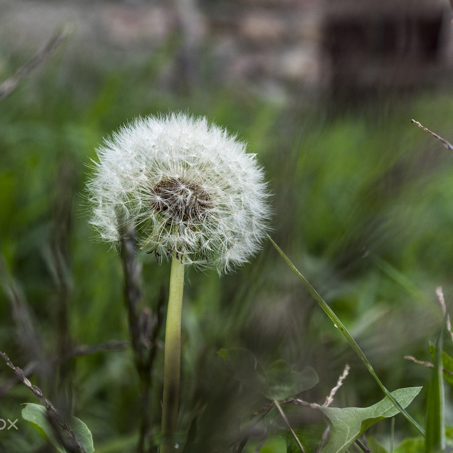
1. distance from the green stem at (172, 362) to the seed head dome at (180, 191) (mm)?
around 47 mm
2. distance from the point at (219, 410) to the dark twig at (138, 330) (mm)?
around 43 mm
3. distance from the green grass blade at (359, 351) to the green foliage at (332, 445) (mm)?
around 29 mm
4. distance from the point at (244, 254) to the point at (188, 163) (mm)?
around 30 mm
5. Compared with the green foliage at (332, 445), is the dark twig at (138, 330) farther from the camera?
no
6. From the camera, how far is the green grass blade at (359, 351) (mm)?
around 170 mm
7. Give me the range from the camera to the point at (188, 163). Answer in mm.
around 194 mm
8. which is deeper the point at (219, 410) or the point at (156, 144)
the point at (156, 144)
